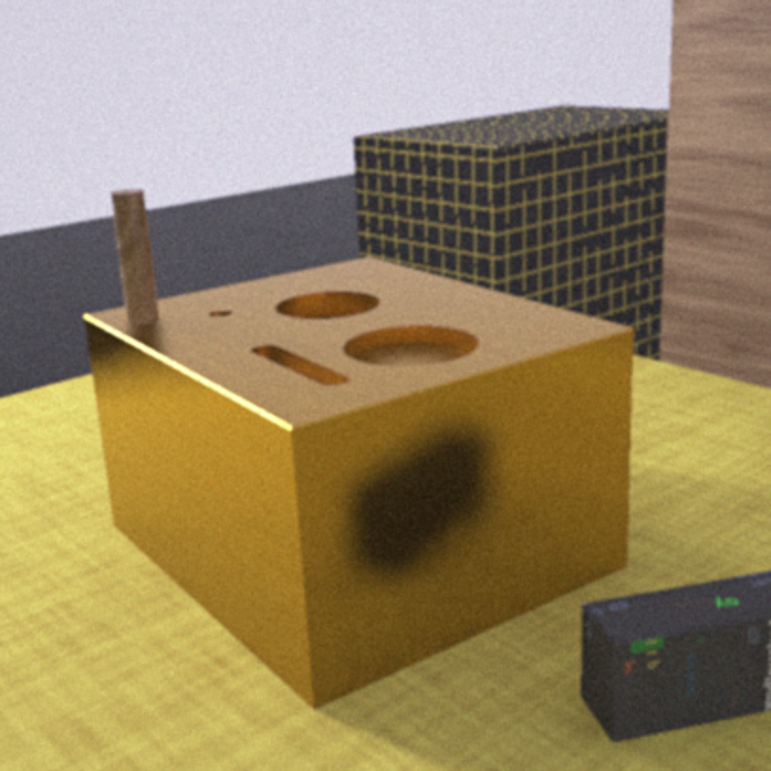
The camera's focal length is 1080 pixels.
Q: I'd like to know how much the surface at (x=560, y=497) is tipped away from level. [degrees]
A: 90
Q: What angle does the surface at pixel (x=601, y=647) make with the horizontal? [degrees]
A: 89
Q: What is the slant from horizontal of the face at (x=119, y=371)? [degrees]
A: 90
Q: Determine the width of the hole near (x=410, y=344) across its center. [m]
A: 0.038
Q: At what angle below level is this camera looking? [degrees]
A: 19
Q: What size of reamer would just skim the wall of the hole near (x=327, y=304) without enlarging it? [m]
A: 0.034
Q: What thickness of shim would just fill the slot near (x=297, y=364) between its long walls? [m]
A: 0.008
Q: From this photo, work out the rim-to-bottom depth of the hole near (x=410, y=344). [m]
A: 0.005
